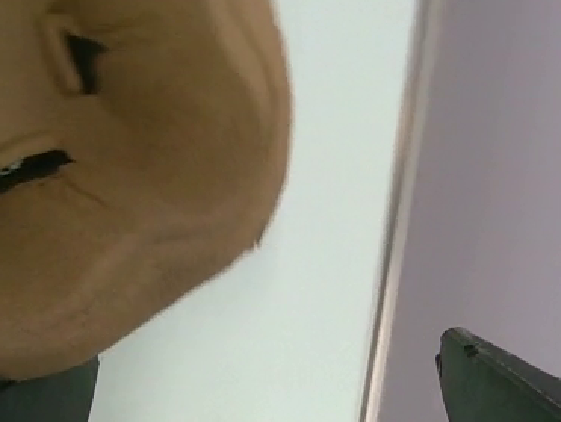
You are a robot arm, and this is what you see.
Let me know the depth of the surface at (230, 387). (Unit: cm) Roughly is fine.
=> 24 cm.
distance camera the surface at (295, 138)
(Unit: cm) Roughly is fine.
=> 24 cm.
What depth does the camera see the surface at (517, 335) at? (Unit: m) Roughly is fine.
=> 0.32 m.
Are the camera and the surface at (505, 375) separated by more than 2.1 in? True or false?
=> True.
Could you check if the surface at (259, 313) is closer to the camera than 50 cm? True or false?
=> True.
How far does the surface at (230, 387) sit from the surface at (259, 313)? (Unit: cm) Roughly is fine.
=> 3 cm.
